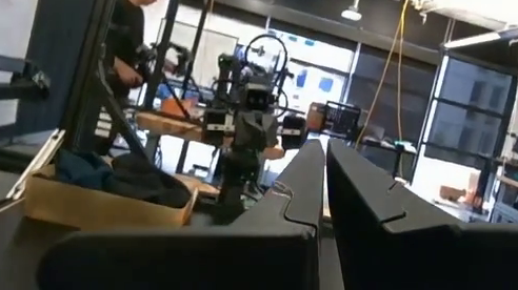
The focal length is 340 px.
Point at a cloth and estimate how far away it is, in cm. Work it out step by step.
Position in the image: (133, 179)
Edges: (58, 159), (185, 188)
Size in pixels = √((185 - 58)² + (188 - 159)²) = 130 px
Physical size ≈ 21.5 cm
Depth = focal length × physical size / size in pixels = 340 × 21.5 / 130 = 56.2 cm
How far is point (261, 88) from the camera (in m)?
0.644
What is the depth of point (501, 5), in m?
4.095
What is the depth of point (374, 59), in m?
4.695
